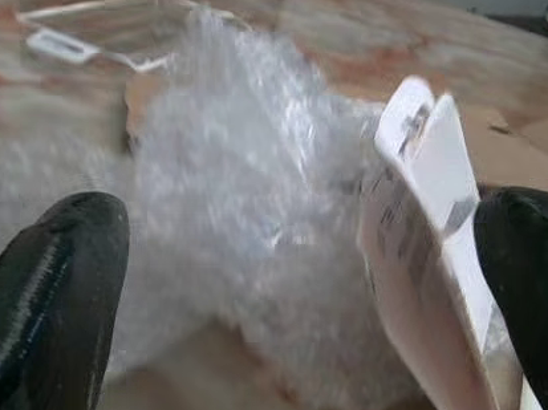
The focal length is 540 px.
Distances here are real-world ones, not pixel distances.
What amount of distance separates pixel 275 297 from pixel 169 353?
38 mm

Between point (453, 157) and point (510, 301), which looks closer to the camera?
point (510, 301)

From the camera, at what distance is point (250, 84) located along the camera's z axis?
145mm

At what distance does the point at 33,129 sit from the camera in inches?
10.53

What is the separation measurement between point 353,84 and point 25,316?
1.356ft

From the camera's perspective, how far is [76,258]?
0.070 m

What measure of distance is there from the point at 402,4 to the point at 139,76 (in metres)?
0.565

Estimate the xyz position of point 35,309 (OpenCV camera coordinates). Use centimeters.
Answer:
(-2.8, 1.2, 5.9)

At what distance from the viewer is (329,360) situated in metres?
0.150

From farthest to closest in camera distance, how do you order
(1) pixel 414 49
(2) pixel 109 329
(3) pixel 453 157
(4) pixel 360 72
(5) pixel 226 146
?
(1) pixel 414 49 > (4) pixel 360 72 > (3) pixel 453 157 > (5) pixel 226 146 > (2) pixel 109 329

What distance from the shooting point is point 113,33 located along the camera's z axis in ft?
1.401

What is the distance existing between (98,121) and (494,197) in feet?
0.791

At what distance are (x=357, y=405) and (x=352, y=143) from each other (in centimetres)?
7.4

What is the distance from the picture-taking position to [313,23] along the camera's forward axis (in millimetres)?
601

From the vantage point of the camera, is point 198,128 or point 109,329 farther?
point 198,128

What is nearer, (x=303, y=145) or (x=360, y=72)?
(x=303, y=145)

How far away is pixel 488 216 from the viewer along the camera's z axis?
0.100m

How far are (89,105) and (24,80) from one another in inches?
2.07

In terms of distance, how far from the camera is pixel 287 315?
5.63 inches

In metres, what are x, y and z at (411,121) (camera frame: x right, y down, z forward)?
(0.038, -0.023, 0.155)

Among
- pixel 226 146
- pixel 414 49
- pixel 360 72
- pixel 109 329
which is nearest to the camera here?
pixel 109 329

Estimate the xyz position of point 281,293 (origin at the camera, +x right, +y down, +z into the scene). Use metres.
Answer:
(0.002, 0.023, 0.140)

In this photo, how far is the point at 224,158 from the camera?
0.451ft
